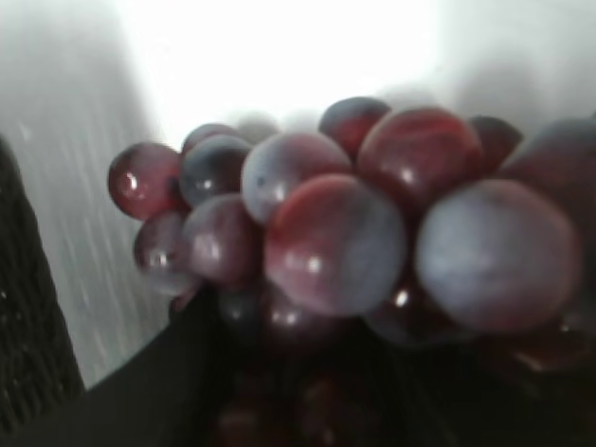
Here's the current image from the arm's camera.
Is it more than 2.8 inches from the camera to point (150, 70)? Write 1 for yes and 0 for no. 1
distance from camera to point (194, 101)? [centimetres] 13.5 centimetres
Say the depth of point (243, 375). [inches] 3.6 inches
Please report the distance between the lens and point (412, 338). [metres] 0.082 metres
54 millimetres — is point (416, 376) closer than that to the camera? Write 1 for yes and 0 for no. 0
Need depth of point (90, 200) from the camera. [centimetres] 15.7 centimetres
